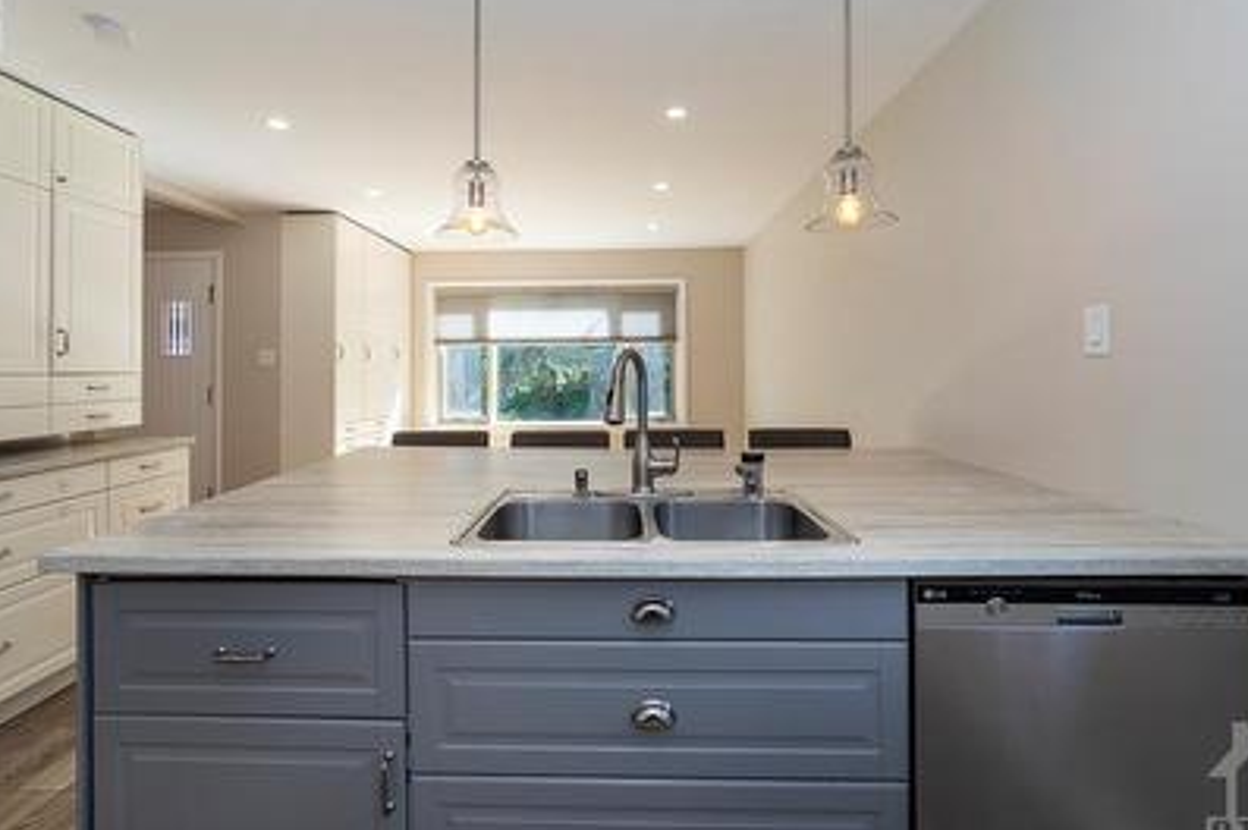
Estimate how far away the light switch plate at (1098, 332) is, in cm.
163.9
